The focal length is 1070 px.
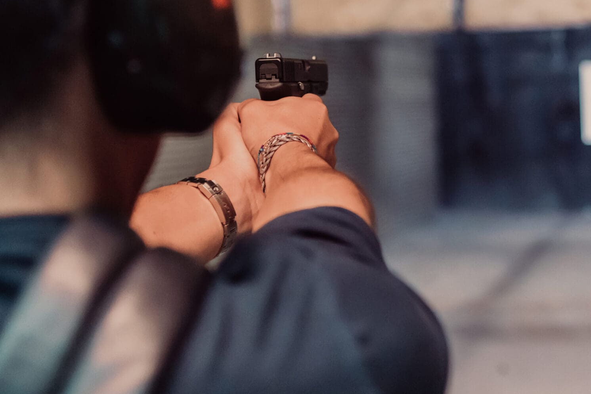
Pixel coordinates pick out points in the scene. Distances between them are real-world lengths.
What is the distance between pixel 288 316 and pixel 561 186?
11.8 metres

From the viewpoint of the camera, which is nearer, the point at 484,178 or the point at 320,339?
the point at 320,339

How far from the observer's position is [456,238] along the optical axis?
9.10m

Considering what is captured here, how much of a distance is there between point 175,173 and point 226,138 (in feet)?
12.8

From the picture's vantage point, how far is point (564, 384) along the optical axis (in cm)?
410

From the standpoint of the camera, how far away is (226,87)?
0.74 m

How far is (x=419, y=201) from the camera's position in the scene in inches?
414

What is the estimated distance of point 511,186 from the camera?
39.7 feet

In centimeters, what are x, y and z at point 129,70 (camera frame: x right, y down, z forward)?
(-11, -8, 70)

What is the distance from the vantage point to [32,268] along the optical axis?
2.18ft

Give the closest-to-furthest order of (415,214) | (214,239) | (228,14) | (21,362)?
(21,362), (228,14), (214,239), (415,214)

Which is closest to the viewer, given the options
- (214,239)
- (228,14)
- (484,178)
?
(228,14)

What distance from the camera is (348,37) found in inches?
293

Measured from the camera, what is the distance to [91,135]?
73cm

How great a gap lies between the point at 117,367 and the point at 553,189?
38.8 ft

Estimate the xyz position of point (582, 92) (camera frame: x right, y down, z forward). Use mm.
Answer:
(3211, -1169, 11763)

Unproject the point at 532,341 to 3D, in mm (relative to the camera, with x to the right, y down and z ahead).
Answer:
(1074, 655, 4846)

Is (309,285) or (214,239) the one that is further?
(214,239)

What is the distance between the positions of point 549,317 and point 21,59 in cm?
490

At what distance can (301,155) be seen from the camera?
104cm

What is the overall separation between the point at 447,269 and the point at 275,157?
6.20 meters

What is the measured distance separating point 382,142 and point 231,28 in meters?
8.44

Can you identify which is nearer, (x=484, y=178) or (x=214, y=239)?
(x=214, y=239)
